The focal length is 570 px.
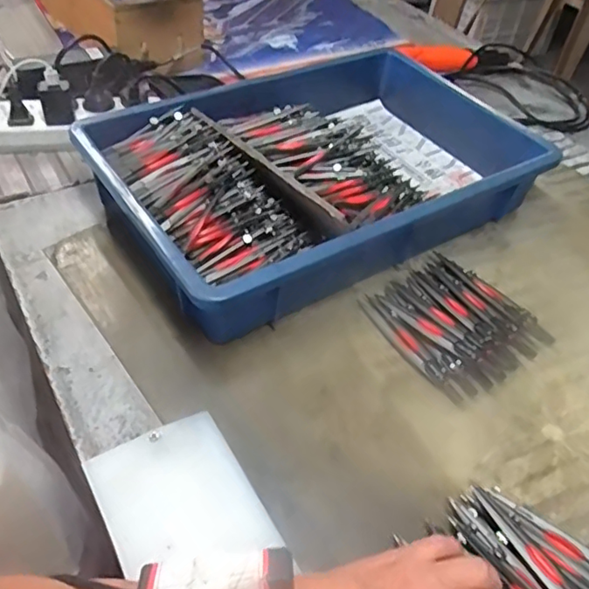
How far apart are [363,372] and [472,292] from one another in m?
0.139

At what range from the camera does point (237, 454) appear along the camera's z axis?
1.342 feet

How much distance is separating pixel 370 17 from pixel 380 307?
716 mm

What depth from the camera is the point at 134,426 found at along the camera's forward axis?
42.1 cm

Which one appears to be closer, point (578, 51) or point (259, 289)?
point (259, 289)

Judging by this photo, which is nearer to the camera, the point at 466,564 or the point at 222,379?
the point at 466,564

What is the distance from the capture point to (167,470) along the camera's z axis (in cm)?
38.9

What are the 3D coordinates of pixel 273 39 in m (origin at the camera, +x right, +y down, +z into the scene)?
(-0.035, -0.413, 0.918)

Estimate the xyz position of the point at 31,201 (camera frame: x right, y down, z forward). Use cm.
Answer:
(-27.7, -9.8, 59.5)

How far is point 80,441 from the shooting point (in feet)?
1.337

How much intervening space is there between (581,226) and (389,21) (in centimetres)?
57.9

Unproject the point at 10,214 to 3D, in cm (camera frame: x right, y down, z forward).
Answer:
(-29.0, -8.2, 57.8)

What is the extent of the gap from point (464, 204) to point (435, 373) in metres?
0.174

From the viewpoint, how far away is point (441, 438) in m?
0.435

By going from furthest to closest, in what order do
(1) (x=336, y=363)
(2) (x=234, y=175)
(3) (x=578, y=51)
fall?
(3) (x=578, y=51) → (2) (x=234, y=175) → (1) (x=336, y=363)

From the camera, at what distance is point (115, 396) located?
1.435ft

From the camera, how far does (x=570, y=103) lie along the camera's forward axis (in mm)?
835

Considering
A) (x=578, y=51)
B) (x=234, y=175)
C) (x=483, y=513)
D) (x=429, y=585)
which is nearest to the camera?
(x=429, y=585)

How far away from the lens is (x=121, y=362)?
46.0 centimetres

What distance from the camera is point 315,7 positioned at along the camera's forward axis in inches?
40.92

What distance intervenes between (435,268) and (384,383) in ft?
0.488

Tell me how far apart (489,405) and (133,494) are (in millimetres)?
279

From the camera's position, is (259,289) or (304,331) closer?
(259,289)
